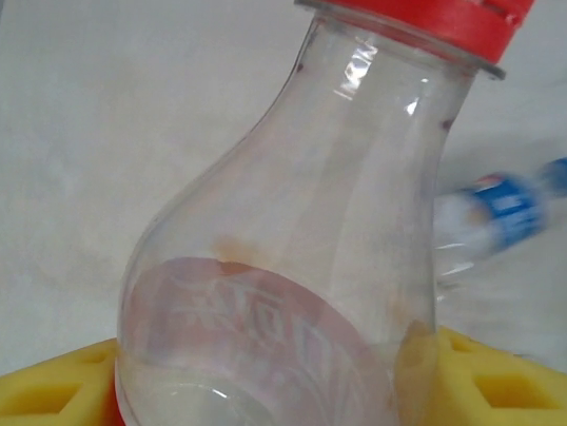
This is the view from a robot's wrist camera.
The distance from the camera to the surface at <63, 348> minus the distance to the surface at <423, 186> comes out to 239mm.
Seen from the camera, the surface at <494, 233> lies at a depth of 307mm.
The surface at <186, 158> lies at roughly 342mm from the camera.
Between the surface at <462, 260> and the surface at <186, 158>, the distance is 249mm.
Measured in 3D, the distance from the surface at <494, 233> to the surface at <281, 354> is 287mm.
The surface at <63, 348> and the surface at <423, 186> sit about 326mm from each other.
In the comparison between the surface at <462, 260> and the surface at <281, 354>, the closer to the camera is the surface at <281, 354>.
